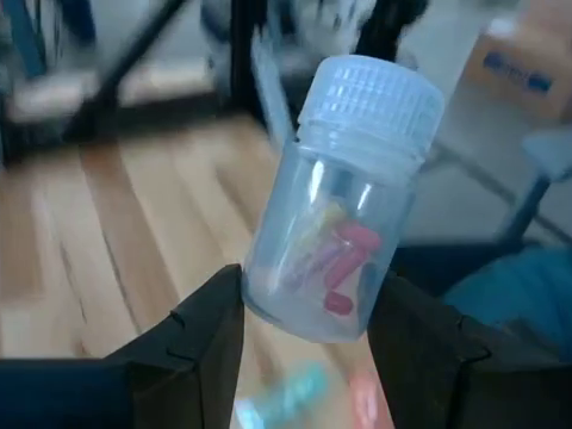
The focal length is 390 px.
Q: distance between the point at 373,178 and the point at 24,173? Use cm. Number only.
46.7
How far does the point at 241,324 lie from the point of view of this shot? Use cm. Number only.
9.7
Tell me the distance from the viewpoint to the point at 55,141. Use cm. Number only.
45.1
